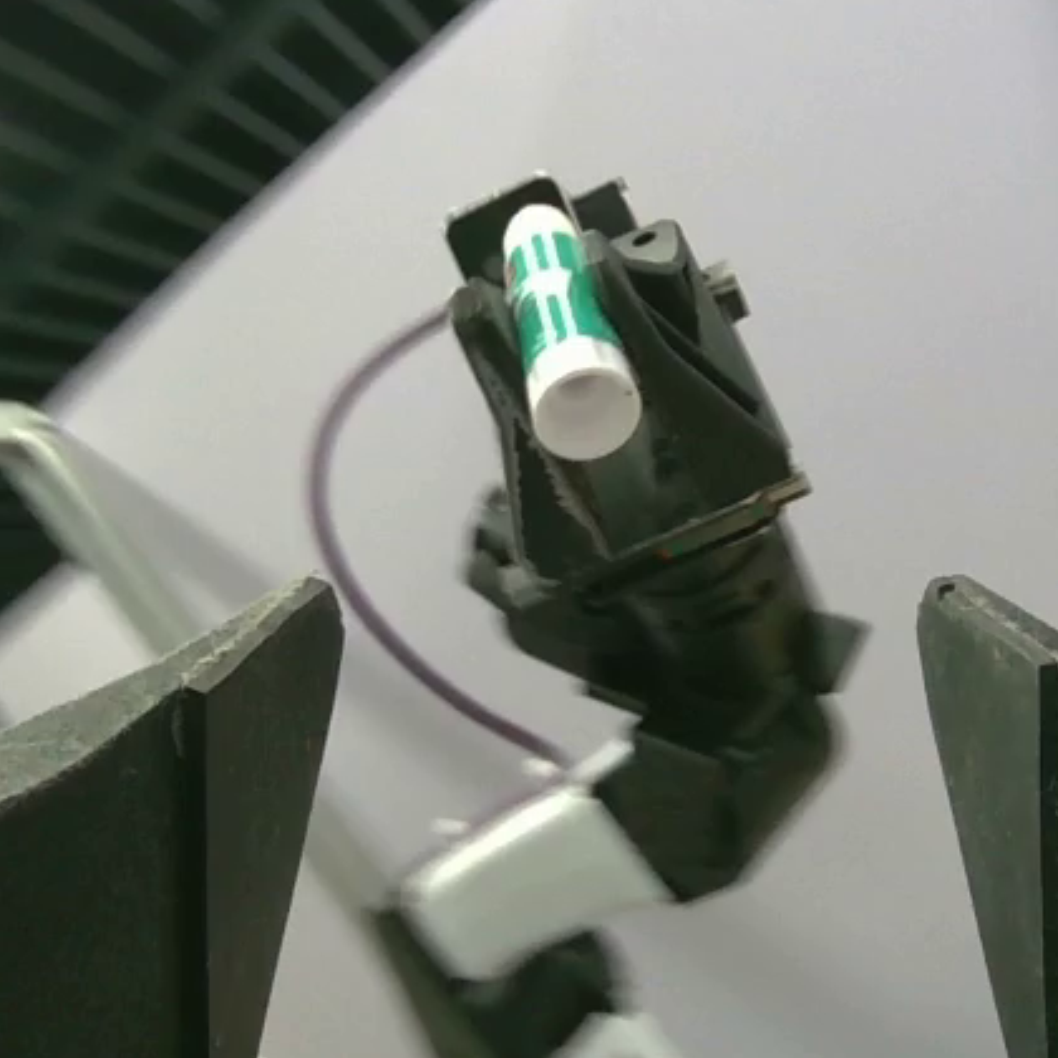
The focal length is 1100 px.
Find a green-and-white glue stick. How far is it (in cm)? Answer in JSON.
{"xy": [580, 381], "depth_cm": 19.4}
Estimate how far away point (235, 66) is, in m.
2.669
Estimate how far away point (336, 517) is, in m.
0.847
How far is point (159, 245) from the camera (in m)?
3.004
